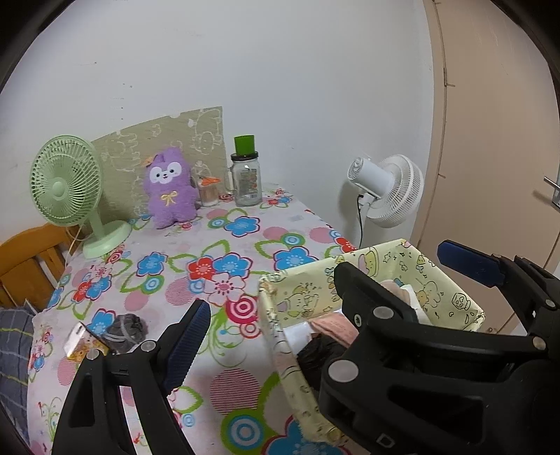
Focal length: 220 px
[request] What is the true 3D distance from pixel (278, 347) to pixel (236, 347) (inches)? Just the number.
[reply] 4.8
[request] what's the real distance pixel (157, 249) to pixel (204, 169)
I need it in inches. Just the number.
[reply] 12.0
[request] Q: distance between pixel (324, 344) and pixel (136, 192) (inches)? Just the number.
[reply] 25.6
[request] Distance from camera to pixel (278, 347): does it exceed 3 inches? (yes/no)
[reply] Yes.
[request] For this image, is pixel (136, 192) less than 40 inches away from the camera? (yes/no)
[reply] Yes.
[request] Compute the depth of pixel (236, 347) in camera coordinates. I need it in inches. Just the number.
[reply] 9.5
